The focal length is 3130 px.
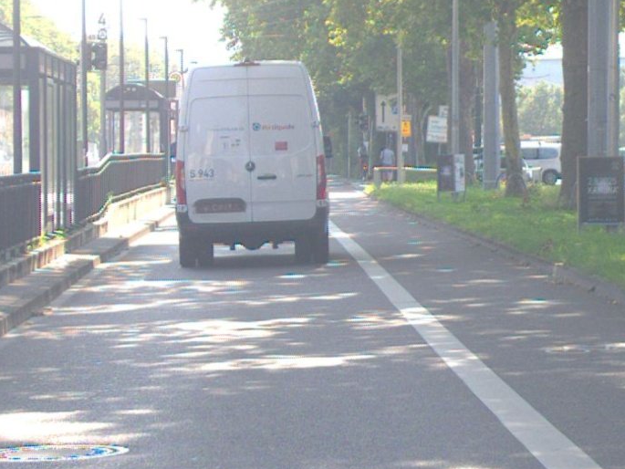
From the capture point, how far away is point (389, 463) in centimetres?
1498

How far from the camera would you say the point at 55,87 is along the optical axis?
4058 centimetres

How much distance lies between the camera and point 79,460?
15660mm

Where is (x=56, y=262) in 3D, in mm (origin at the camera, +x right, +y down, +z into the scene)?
(-2957, 324, 36097)

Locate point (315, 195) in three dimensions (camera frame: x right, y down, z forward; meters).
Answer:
(0.03, -0.49, 39.52)

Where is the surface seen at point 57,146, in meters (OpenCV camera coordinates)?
(-3.33, -1.14, 40.87)

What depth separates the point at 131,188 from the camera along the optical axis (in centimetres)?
5611

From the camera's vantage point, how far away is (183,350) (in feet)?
78.1

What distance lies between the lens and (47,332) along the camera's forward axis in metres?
26.6

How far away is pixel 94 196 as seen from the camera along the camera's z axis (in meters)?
46.0

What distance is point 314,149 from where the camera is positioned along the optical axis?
1556 inches

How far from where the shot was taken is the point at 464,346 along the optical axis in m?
23.1
